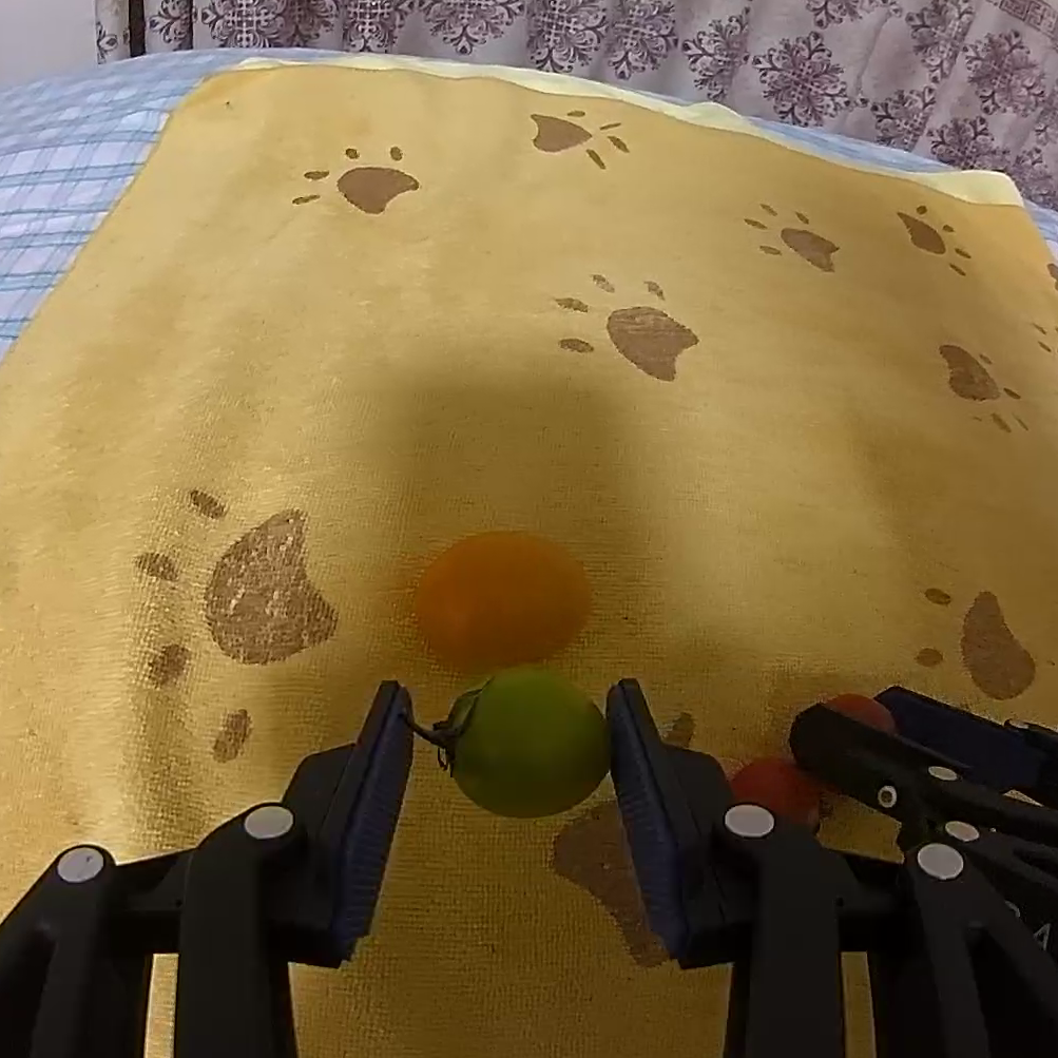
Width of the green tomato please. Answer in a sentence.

I'd put it at 2.9 cm.

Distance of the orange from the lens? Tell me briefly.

15.3 cm or so.

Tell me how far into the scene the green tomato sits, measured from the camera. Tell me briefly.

Roughly 10.6 cm from the viewpoint.

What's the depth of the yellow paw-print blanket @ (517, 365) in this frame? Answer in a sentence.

It's about 22.5 cm away.

